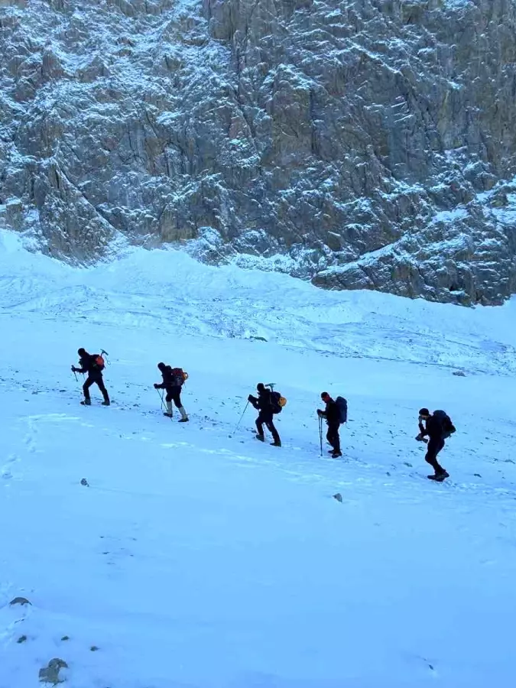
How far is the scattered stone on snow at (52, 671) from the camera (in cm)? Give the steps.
Edge pixels: (40, 668), (66, 668)
Actual span ≈ 16.9 cm
Span in pixels = 66 - 40 = 26 px
Focal length ≈ 530 px
Depth = focal length × actual span / span in pixels = 530 × 16.9 / 26 = 344.5 cm
